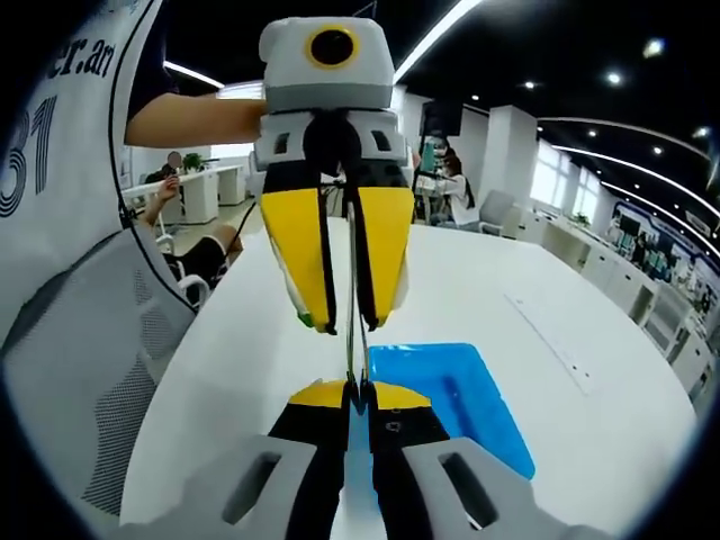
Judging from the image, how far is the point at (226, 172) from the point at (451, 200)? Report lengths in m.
3.448
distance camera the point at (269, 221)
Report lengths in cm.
7.6
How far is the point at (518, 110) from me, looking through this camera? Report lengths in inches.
105.3
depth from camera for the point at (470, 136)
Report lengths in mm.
3652
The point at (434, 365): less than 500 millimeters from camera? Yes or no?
Yes
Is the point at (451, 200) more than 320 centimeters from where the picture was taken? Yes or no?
No
